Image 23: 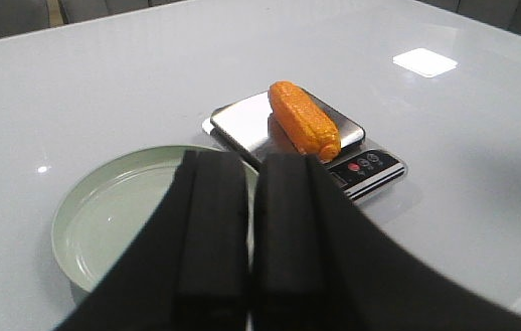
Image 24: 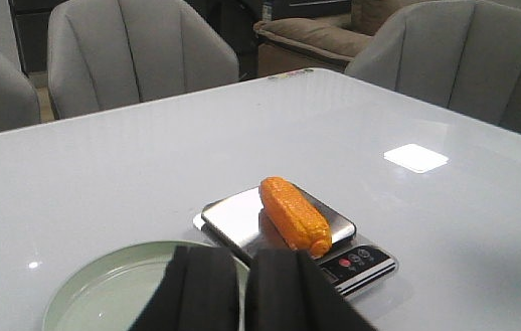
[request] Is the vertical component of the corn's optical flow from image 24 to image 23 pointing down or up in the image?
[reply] up
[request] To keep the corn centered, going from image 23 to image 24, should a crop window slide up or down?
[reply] down
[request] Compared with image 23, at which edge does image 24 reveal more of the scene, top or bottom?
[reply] top
